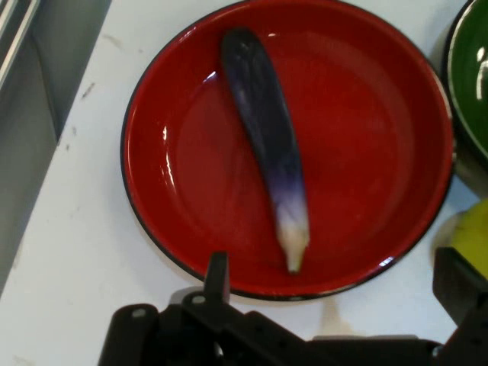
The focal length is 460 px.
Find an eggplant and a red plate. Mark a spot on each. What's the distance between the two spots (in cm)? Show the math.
Eggplant: pixel (267, 137), depth ~ 33.9 cm
Red plate: pixel (366, 114), depth ~ 37.2 cm
Difference across the image ~ 8.4 cm
Depth difference = 37.2 - 33.9 = 3.3 cm
Straight-line distance = sqrt(difference across the image**2 + depth difference**2) = sqrt(8.4**2 + 3.3**2) = 9.0 cm
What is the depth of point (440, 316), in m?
0.32
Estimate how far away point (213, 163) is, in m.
0.38
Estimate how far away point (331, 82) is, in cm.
38.5
